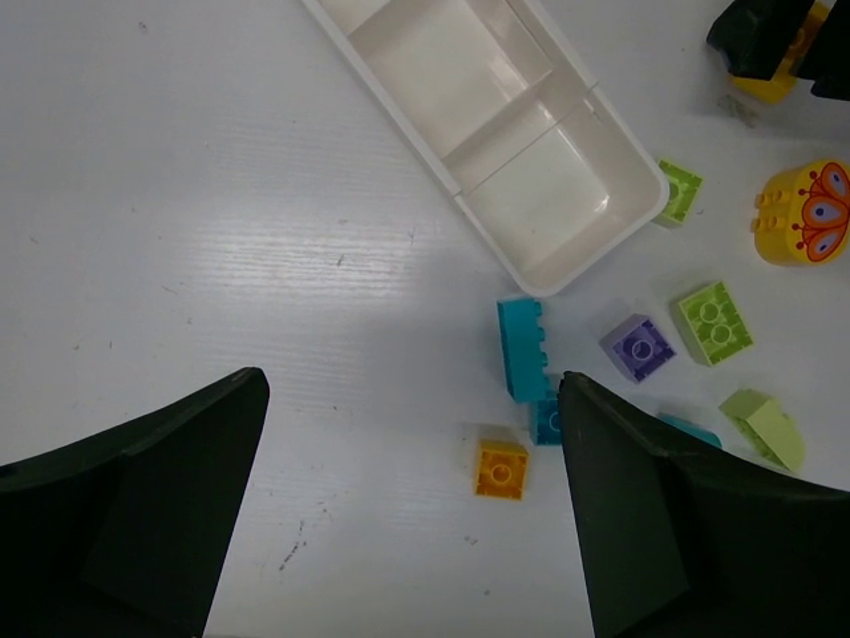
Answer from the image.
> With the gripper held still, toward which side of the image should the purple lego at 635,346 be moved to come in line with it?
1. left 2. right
1.
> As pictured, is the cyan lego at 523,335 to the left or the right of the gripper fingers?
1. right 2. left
1.
